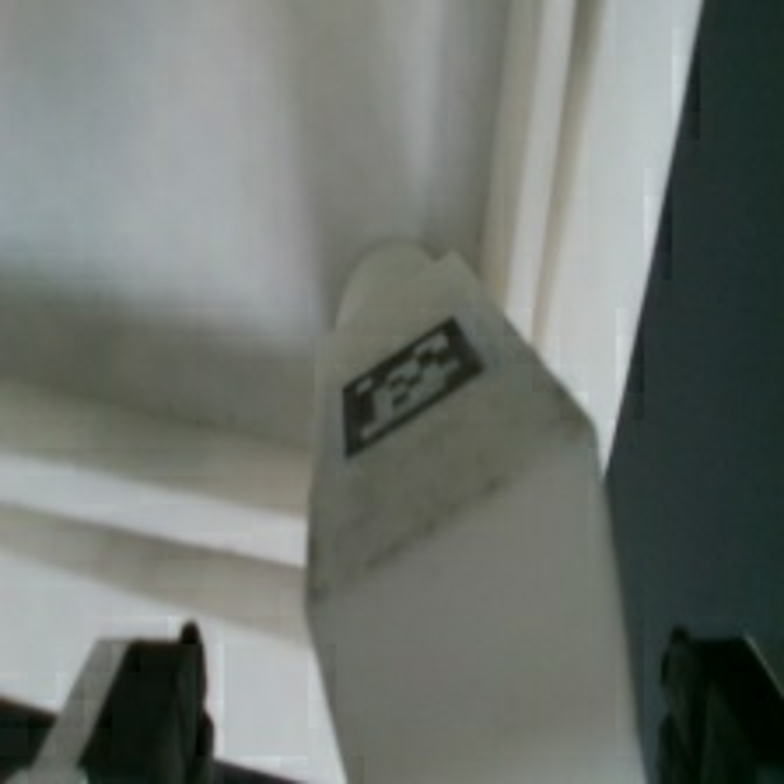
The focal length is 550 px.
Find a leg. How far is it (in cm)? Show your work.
Pixel: (449, 526)
Opposite edges: (308, 542), (603, 502)
Apparent size = sqrt((603 - 308)**2 + (542 - 502)**2) = 298 px
Physical size ~ 3.1 cm
Depth = focal length * physical size / apparent size = 550 * 3.1 / 298 = 5.7 cm
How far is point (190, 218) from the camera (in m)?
0.13
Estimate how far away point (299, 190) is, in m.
0.13
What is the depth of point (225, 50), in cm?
12.6
